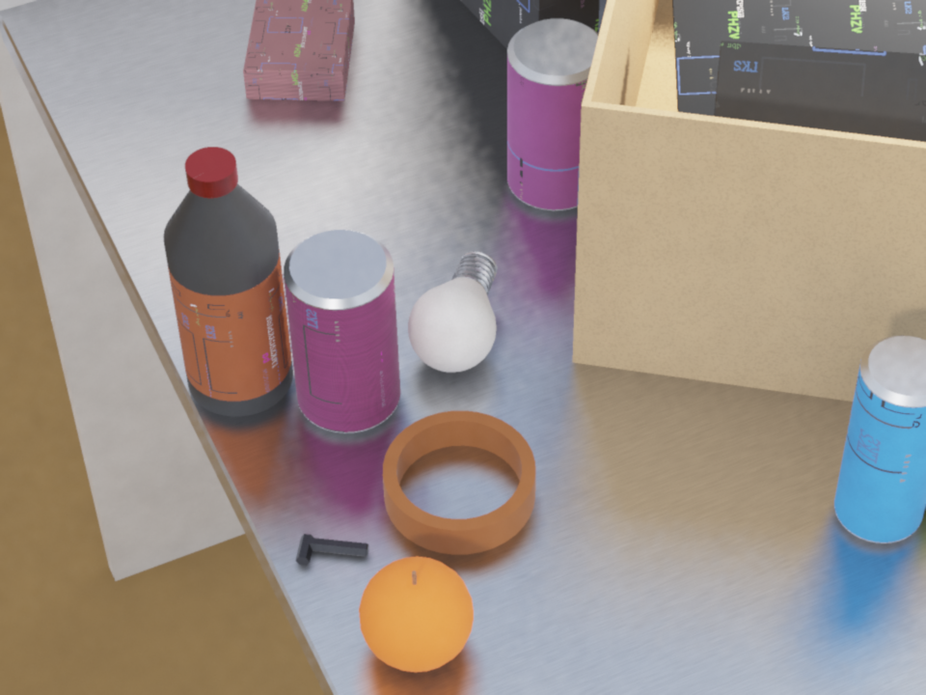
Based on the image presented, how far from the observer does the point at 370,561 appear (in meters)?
1.268

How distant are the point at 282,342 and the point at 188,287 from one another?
0.084 m

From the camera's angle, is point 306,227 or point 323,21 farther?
point 323,21

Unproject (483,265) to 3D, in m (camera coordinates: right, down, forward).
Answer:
(0.013, -0.053, 1.379)

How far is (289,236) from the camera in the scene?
1.453m

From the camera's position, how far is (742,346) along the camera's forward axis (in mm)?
1329

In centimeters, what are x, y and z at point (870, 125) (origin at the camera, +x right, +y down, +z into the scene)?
(23.9, -13.0, 124.1)

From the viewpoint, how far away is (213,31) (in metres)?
1.601

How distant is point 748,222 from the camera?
4.100 feet

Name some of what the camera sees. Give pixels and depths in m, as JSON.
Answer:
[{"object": "box", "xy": [299, 50], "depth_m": 1.541}, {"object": "bottle", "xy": [228, 291], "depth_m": 1.261}]

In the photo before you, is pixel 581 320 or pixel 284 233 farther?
pixel 284 233

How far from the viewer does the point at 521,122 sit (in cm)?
141.3

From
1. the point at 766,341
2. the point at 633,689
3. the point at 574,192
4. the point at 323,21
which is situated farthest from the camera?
the point at 323,21

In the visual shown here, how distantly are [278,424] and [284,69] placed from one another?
0.310 meters

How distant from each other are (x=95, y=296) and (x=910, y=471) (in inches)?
34.82

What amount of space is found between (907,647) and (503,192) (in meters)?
0.443

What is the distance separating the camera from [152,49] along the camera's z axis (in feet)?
5.208

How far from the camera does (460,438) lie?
1322 mm
